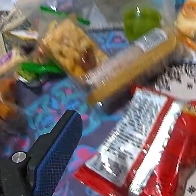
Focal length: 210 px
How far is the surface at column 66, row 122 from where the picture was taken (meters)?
The z-distance from the camera to the surface at column 66, row 122 is 0.105m.
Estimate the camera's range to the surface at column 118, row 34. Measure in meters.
The distance between the lens and the surface at column 118, row 34 is 0.280m.
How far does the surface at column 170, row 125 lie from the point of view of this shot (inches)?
Looking through the camera, the surface at column 170, row 125 is about 6.3in away.
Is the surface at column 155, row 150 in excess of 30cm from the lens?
No.
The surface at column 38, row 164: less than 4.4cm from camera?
No.
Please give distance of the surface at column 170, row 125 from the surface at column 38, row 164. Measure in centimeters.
The direct distance between the surface at column 170, row 125 and the surface at column 38, row 164 works out to 11.3cm.
